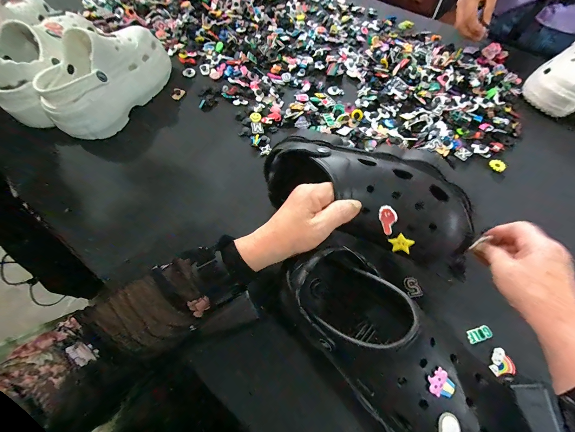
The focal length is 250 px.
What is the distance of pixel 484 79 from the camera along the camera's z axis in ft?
1.79

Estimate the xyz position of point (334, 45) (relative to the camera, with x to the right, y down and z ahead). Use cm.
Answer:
(11.5, -41.6, 60.7)

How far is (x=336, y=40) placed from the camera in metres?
0.62

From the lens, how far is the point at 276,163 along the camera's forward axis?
0.30m

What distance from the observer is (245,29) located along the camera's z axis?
61.5 centimetres

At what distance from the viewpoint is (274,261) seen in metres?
0.27

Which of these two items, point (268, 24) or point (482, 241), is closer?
point (482, 241)

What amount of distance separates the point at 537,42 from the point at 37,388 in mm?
1071

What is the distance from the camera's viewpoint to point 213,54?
0.56 m

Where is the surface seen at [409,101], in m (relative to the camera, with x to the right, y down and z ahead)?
(0.252, -0.236, 0.511)

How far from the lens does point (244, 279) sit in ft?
0.94

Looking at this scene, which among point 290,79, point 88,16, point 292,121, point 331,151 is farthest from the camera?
point 88,16

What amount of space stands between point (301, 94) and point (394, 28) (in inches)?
14.86

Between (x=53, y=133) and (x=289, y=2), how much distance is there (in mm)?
662

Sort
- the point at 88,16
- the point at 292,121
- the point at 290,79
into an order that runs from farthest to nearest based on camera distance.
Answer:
the point at 88,16, the point at 290,79, the point at 292,121

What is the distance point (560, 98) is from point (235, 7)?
76.6 cm

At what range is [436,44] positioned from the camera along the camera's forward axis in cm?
60.6

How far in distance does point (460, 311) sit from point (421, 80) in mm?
464

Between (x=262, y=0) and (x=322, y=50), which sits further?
(x=262, y=0)

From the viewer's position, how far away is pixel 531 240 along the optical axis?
0.26m

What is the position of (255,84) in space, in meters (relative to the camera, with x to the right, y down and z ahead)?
(-0.065, -0.272, 0.513)

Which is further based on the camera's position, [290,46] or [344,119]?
[290,46]

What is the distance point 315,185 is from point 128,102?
0.43 m
